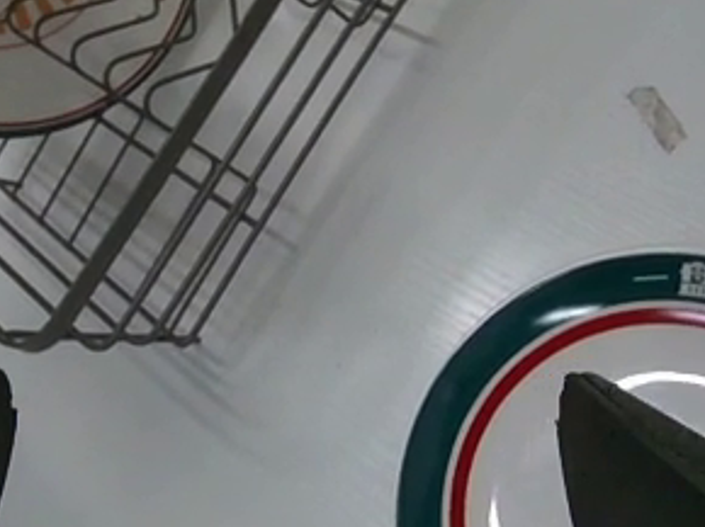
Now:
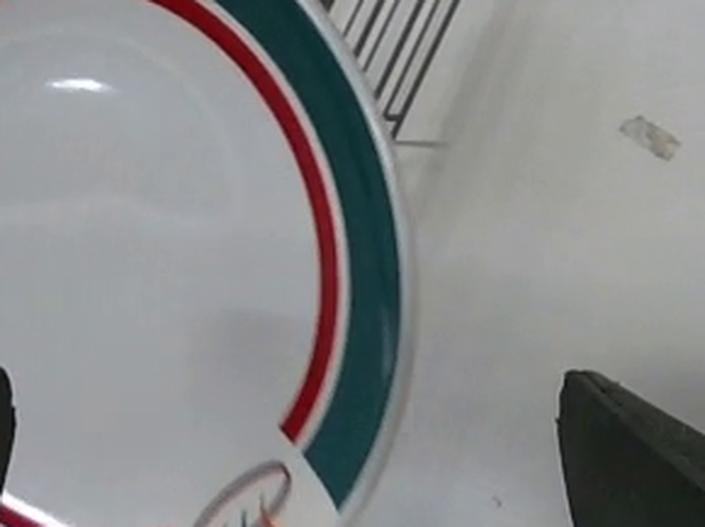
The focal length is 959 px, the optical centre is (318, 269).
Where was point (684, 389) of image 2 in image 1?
hidden
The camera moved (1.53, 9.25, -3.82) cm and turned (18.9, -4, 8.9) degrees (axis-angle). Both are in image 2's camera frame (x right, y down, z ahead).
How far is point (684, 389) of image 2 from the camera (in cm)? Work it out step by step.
Same point in image 1: hidden, so can't triangulate
Depth by eye: about 32.9 cm
